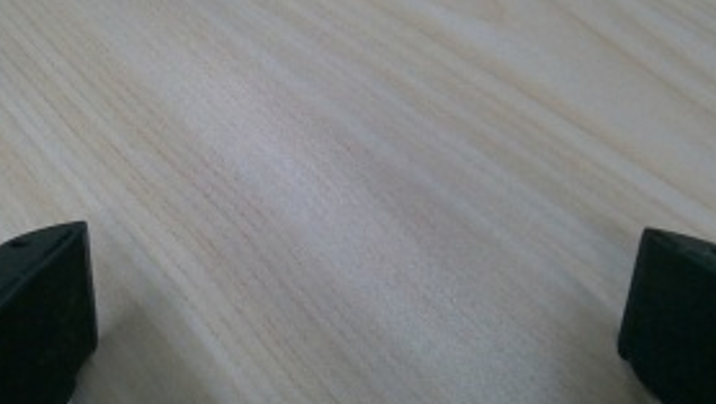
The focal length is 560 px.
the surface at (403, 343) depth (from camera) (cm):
9.8
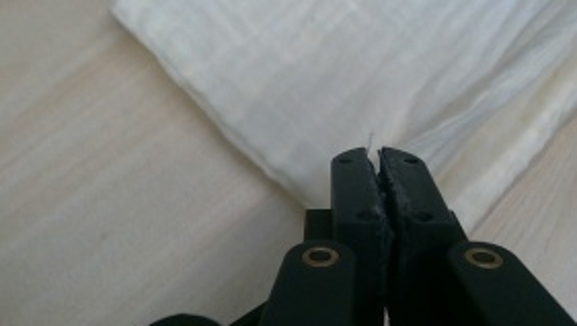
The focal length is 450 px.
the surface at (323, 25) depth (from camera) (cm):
15.9
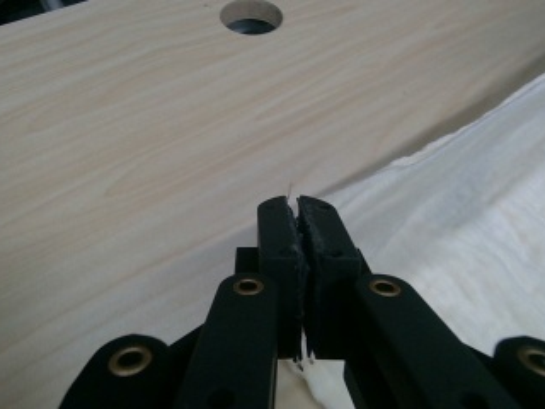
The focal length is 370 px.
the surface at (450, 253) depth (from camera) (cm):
19.3
